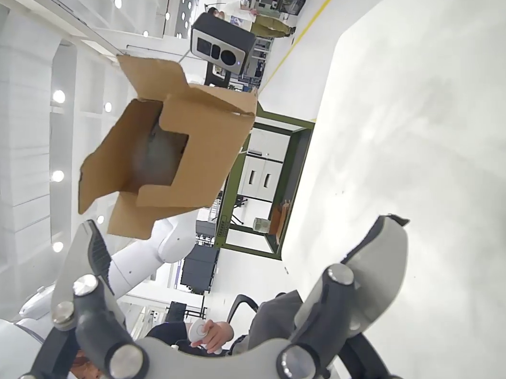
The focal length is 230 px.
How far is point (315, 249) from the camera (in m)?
0.47
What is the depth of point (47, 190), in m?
4.30
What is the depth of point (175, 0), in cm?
518.6
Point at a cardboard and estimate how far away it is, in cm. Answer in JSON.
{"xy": [167, 156], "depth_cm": 18.0}
